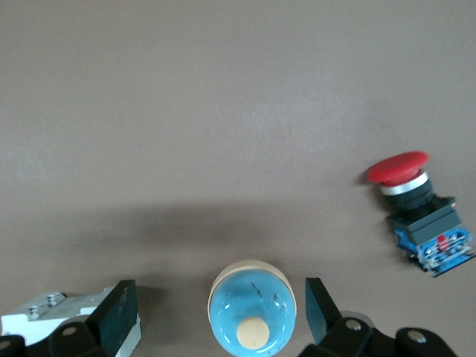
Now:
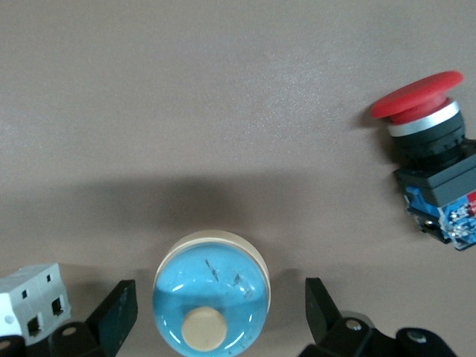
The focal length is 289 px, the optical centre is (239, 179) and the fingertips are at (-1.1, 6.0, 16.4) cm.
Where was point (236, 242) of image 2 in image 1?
[272, 270]
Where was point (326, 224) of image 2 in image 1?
[337, 255]
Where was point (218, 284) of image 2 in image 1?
[262, 301]
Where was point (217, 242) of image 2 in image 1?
[258, 269]
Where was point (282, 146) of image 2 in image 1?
[304, 197]
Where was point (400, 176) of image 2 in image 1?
[390, 221]
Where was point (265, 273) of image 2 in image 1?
[292, 293]
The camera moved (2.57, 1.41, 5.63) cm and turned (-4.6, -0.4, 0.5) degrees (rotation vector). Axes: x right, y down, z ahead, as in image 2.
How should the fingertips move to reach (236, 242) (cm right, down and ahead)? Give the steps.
Same point in image 1: (272, 270)
Lens distortion: small
Without the rotation = (272, 270) rotated by (4.6, 0.4, -0.5) degrees = (274, 245)
Parallax in x = 274 − 236 = 38 px
Pixels from centre = 274 − 239 = 35 px
Depth = (focal length × move right − pixels from centre × move ahead) ÷ parallax = (289 × 2.57 − 35 × 5.63) ÷ 38 = (742.73 − 197.05) ÷ 38 = 545.68 ÷ 38 = 14.4 cm
Right of the camera = (x − centre x) × depth ÷ focal length = (236 − 239) × 14.4 ÷ 289 = -0.1 cm
Down from the camera = (y − centre y) × depth ÷ focal length = (242 − 179) × 14.4 ÷ 289 = 3.1 cm
Offset = (right, down, depth) − fingertips = (-0.1, 3.1, 14.4) − (-1.1, 6.0, 16.4) = (1.0, -2.9, -2.0) cm
Between the fingers? no
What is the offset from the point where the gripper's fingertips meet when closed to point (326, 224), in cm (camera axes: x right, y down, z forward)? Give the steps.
Same point in image 1: (337, 255)
Lens distortion: small
Without the rotation = (337, 255) rotated by (4.6, 0.4, -0.5) degrees = (338, 230)
Parallax in x = 338 − 326 = 12 px
Pixels from centre = 338 − 239 = 99 px
Depth = (focal length × move right − pixels from centre × move ahead) ÷ parallax = (289 × 2.57 − 99 × 5.63) ÷ 12 = (742.73 − 557.37) ÷ 12 = 185.36 ÷ 12 = 15.4 cm
Right of the camera = (x − centre x) × depth ÷ focal length = (326 − 239) × 15.4 ÷ 289 = 4.6 cm
Down from the camera = (y − centre y) × depth ÷ focal length = (224 − 179) × 15.4 ÷ 289 = 2.4 cm
Offset = (right, down, depth) − fingertips = (4.6, 2.4, 15.4) − (-1.1, 6.0, 16.4) = (5.7, -3.6, -1.0) cm
Between the fingers? no
